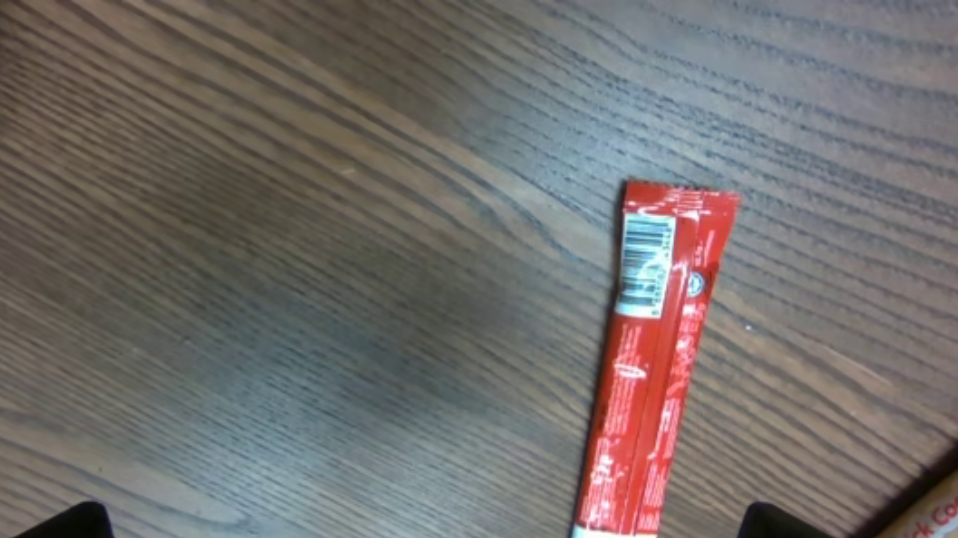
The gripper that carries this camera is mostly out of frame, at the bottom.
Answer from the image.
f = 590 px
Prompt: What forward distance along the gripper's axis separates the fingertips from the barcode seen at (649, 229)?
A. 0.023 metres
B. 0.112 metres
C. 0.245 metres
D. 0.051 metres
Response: B. 0.112 metres

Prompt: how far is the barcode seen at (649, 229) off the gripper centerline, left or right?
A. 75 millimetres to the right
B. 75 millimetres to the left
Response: A. 75 millimetres to the right

